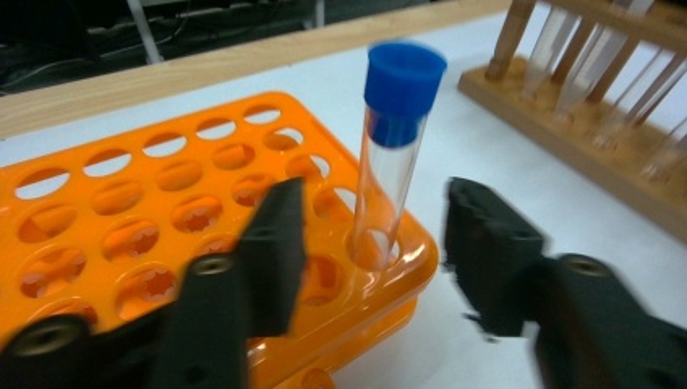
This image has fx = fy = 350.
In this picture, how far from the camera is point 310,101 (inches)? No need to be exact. The camera is 10 inches from point 310,101.
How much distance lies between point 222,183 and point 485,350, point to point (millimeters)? approx 125 millimeters
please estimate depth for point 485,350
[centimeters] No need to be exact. 14 centimeters or so.
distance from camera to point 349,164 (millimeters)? Depth: 145 millimeters.
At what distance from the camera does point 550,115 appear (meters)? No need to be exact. Depth: 0.23 meters.
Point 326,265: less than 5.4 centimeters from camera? Nope
